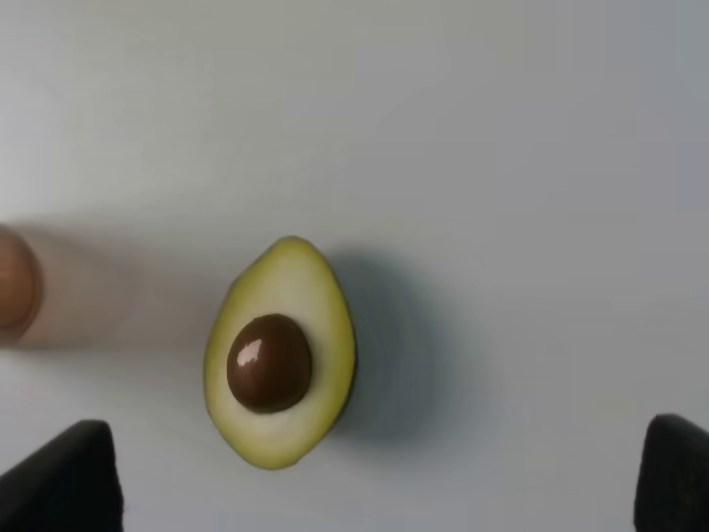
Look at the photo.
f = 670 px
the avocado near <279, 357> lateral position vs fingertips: 0.033 m left
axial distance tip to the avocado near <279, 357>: 0.130 m
